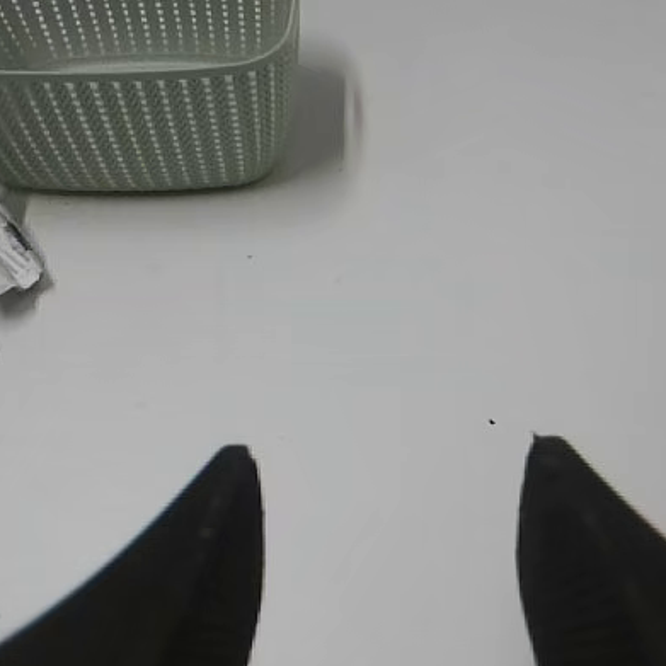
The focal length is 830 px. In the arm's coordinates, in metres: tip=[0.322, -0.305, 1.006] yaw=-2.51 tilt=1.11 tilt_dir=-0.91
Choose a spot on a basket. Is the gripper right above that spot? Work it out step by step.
Basket: at (171, 101)
Going straight down, the gripper lands: below the picture
Error right in the picture ≈ -0.114 m
Error up in the picture ≈ 0.300 m
Picture right, in the arm's axes = (cos(yaw), sin(yaw)) = (cos(-2.51), sin(-2.51)) = (-0.807, -0.590)
Picture up, in the arm's axes = (-sin(yaw), cos(yaw)) = (0.590, -0.807)
Move = error right × picture right + error up × picture up = -0.114 × (-0.807, -0.590) + 0.300 × (0.590, -0.807) = (0.269, -0.175) m
Goal = tip + move = (0.322, -0.305) + (0.269, -0.175) = (0.591, -0.480) m
Length of the move = √(0.269² + (-0.175)²) = 0.321 m
Lined up (within 0.02 m)? 0.321 ≥ 0.02, so no
